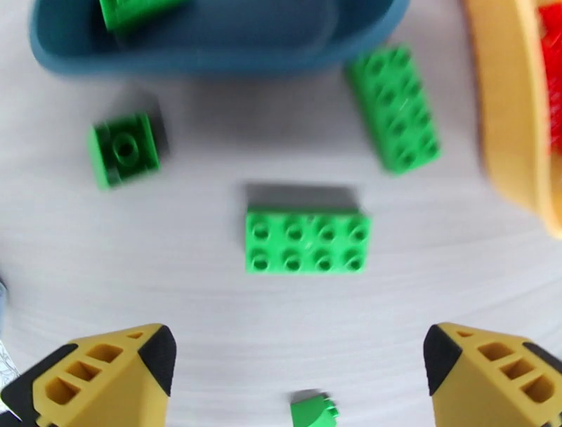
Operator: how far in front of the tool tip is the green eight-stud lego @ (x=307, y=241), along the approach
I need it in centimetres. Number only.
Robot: 6.1
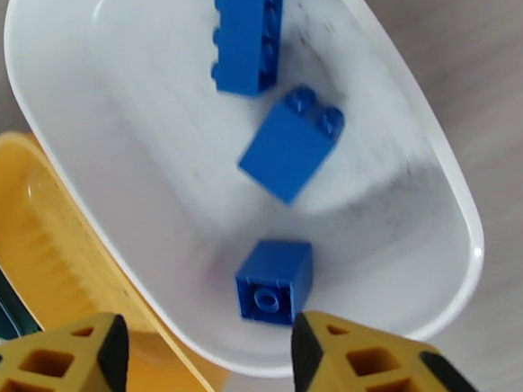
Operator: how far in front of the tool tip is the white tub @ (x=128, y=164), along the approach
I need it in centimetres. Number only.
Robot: 13.0
